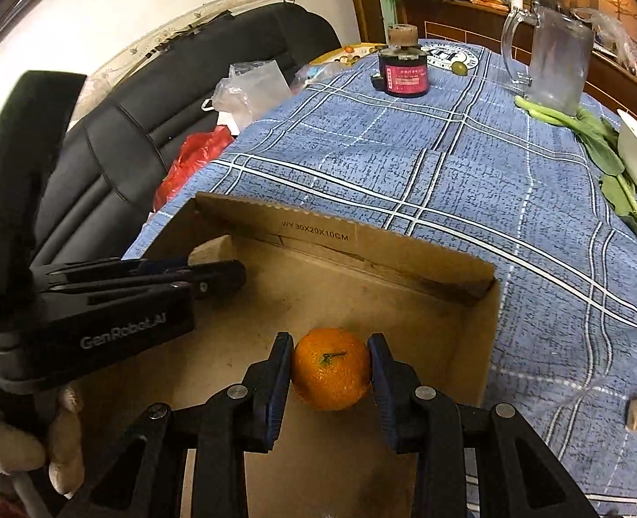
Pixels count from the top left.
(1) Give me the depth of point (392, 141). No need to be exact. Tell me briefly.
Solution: Roughly 22 cm from the viewpoint.
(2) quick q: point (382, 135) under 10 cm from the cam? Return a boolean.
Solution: False
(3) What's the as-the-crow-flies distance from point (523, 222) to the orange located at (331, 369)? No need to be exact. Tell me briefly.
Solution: About 17 cm, straight-line.
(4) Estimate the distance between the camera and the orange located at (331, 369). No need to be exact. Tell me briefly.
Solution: Somewhere near 10 cm.
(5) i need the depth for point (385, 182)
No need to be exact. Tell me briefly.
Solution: Roughly 19 cm.
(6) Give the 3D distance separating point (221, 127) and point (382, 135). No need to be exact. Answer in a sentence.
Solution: I'd say 49 cm.
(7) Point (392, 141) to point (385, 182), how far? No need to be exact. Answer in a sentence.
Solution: That's roughly 6 cm.
